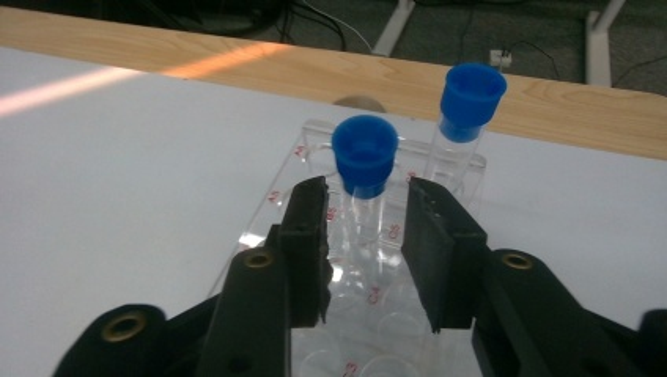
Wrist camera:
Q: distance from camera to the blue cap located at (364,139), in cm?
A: 7.2
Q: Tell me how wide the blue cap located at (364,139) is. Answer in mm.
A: 12
